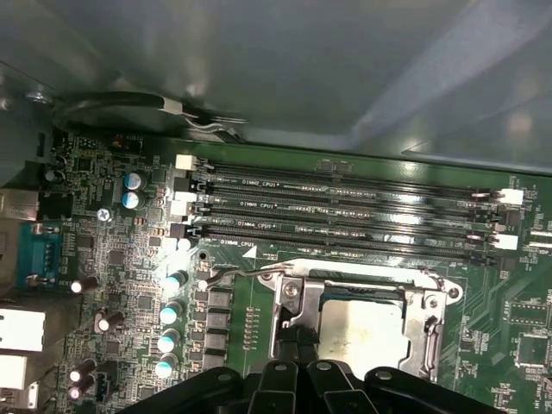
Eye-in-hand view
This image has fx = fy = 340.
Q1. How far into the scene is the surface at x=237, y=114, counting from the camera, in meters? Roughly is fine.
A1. The surface at x=237, y=114 appears at a camera distance of 0.14 m.

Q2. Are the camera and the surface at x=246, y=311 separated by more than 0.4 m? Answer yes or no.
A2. No.

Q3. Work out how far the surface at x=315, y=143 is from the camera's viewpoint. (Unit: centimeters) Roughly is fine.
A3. In this image, the depth of the surface at x=315, y=143 is roughly 17 cm.

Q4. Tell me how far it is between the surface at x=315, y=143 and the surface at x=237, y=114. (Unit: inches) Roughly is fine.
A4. A string stretched from the surface at x=315, y=143 to the surface at x=237, y=114 would measure 2 in.

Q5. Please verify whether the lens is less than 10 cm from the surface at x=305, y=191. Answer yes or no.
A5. No.

